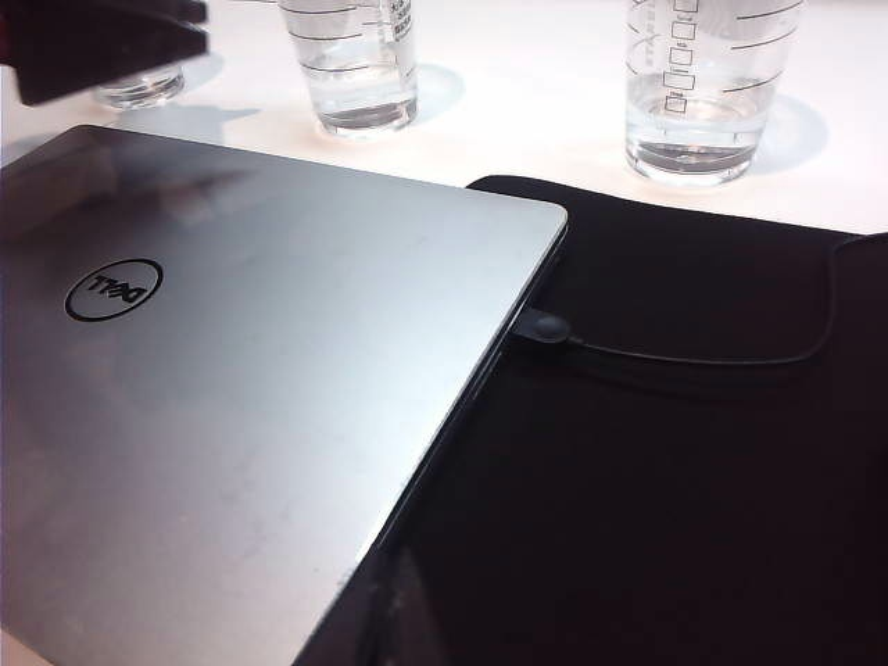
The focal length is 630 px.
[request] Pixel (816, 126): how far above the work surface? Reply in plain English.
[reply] Pixel (816, 126) is 0.0 centimeters above the work surface.
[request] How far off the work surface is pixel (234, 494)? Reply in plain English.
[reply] Measured up from the work surface, pixel (234, 494) is at 2.7 centimeters.
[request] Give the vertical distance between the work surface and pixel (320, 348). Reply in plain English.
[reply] Measured up from the work surface, pixel (320, 348) is at 2.7 centimeters.
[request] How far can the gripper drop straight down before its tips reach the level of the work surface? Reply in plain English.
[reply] The fingertips are 8.9 centimeters off the work surface.
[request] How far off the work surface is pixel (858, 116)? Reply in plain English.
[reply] Measured up from the work surface, pixel (858, 116) is at 0.0 centimeters.
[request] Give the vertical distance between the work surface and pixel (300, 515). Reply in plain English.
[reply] Relative to the work surface, the height of pixel (300, 515) is 2.7 centimeters.
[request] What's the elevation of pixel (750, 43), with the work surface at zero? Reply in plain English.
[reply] Pixel (750, 43) is 7.1 centimeters above the work surface.
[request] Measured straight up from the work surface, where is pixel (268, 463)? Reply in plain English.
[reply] Measured up from the work surface, pixel (268, 463) is at 2.7 centimeters.
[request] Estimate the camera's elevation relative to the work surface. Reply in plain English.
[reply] The camera is 18.1 centimeters above the work surface.
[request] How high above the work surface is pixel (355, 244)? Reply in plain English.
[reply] Pixel (355, 244) is 2.8 centimeters above the work surface.
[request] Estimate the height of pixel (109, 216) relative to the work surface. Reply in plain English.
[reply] Pixel (109, 216) is 2.7 centimeters above the work surface.
